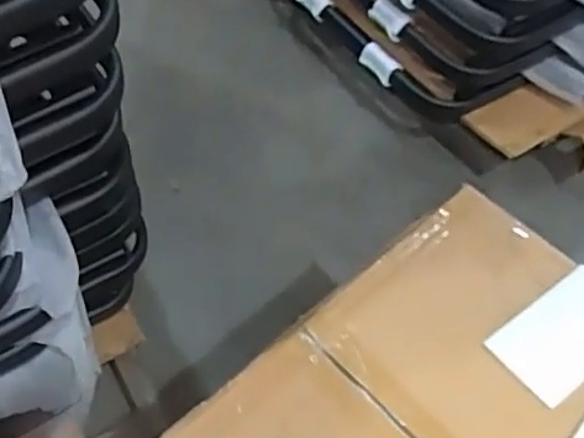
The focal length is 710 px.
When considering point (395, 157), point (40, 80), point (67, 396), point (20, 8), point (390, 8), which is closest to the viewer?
point (20, 8)

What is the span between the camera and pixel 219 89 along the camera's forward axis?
179.5 centimetres

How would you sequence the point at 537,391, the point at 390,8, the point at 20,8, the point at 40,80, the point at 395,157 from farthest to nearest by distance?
the point at 395,157 → the point at 390,8 → the point at 537,391 → the point at 40,80 → the point at 20,8

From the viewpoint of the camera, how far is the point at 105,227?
3.226ft

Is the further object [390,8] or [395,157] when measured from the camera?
[395,157]

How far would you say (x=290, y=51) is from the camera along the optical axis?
1.754 metres

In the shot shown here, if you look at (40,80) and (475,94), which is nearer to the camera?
(40,80)

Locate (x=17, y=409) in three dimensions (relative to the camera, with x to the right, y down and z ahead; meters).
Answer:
(-0.346, 0.241, 0.861)

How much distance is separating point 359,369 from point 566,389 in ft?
0.609

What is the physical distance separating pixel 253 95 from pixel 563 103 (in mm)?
666

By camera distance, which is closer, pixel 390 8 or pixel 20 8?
pixel 20 8

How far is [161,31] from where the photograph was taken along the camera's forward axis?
5.895 ft

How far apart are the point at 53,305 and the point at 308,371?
0.270 m

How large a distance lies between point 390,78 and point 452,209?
2.575 feet

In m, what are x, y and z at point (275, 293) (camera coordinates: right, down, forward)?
(-0.040, 0.147, 1.469)

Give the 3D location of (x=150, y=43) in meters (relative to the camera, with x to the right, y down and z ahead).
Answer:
(-0.371, -0.459, 1.805)

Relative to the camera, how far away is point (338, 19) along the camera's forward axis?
5.480 feet

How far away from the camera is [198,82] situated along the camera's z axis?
1.802m

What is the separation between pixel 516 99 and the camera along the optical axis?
158.1cm

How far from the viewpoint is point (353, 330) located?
747mm

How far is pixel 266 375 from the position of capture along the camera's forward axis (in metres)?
0.708

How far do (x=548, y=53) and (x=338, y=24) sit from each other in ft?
1.431

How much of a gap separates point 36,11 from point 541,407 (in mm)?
594
